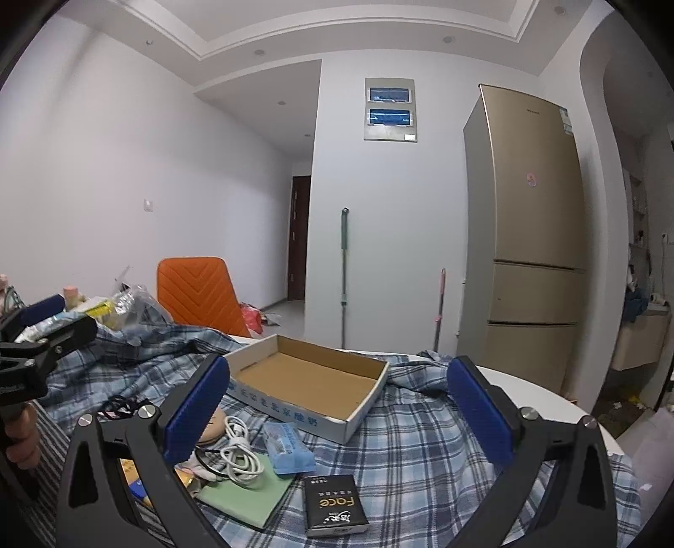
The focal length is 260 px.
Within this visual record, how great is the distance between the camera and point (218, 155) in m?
2.319

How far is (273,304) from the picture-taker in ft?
13.330

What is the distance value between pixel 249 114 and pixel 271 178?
1261mm

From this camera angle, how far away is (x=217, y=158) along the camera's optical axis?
2310 millimetres

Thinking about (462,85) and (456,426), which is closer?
(456,426)

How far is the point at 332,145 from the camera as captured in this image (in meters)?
1.477

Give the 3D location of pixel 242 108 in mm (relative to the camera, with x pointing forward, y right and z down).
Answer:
(2203, -1007, -1869)

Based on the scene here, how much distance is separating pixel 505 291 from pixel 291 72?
2.195 m

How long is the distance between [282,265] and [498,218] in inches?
148.73

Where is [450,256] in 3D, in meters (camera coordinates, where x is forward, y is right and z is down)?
(1.390, 0.662, -0.142)

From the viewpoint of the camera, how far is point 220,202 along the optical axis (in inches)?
99.43

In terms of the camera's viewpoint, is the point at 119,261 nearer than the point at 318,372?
No

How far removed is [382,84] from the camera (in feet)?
4.403

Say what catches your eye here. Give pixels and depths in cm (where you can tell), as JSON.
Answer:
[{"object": "blue tissue pack", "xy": [288, 449], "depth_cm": 21.4}, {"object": "black tissue pack", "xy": [334, 503], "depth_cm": 15.8}, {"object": "empty cardboard box", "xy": [312, 385], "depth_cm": 40.5}, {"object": "white cable", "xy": [240, 458]}]

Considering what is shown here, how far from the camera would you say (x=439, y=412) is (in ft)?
1.095

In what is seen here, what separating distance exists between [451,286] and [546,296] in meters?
0.614

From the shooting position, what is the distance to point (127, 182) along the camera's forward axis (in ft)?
4.303

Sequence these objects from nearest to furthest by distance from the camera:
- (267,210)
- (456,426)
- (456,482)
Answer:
(456,482), (456,426), (267,210)
